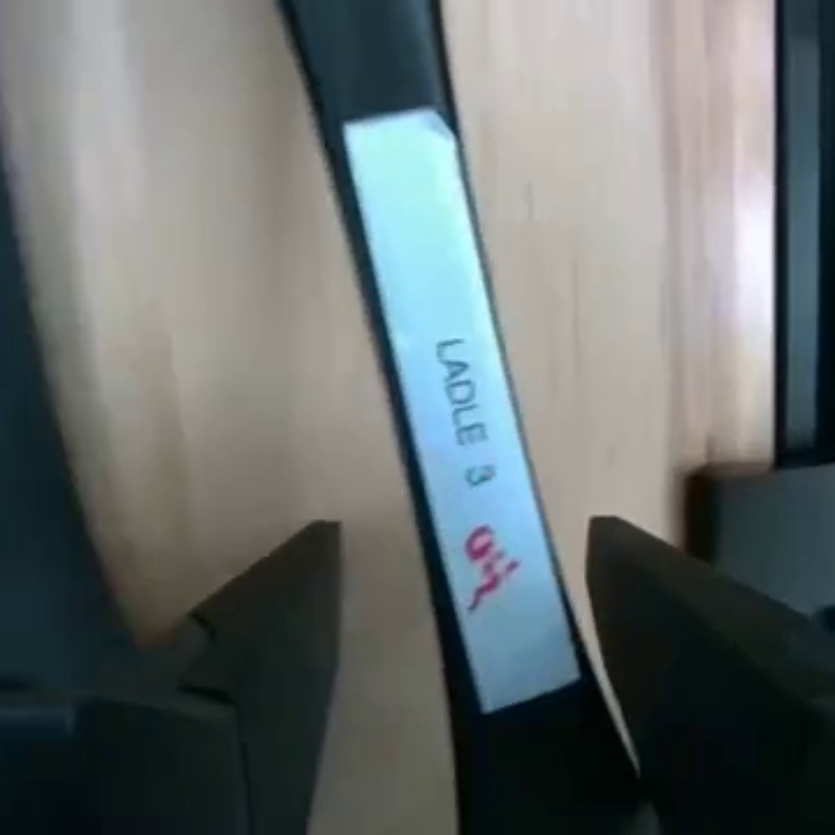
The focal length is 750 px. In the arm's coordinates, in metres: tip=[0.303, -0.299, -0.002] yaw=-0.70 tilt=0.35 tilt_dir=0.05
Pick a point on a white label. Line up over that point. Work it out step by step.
White label: at (402, 142)
Going straight down, the gripper lands at: (430, 521)
Error right in the image ≈ -0.014 m
Error up in the image ≈ 0.054 m
Image right, in the arm's axes = (cos(yaw), sin(yaw)) = (cos(-0.70), sin(-0.70)) = (0.765, -0.644)
Image up, in the arm's axes = (-sin(yaw), cos(yaw)) = (0.644, 0.765)
Move = error right * image right + error up * image up = -0.014 * (0.765, -0.644) + 0.054 * (0.644, 0.765) = (0.024, 0.050) m
Goal = tip + move = (0.303, -0.299) + (0.024, 0.050) = (0.327, -0.249) m
Distance to move = sqrt(0.024^2 + 0.050^2) = 0.055 m
Lined up before the move (within 0.02 m)? 0.055 >= 0.02, so no
